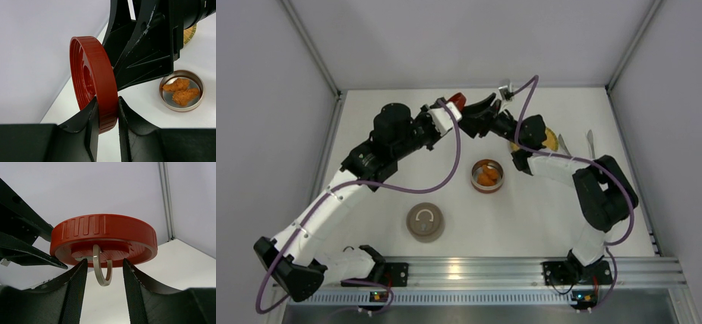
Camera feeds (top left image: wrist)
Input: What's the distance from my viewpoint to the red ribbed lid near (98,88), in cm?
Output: About 11.9 cm from the camera.
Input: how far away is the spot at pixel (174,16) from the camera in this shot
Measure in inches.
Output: I'd estimate 5.2 in.
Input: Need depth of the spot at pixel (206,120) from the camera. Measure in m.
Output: 0.372 m from the camera.
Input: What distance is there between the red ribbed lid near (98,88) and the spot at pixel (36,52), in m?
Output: 0.497 m
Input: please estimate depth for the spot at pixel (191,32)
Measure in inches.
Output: 17.9 in, roughly.
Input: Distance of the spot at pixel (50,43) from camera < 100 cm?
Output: Yes
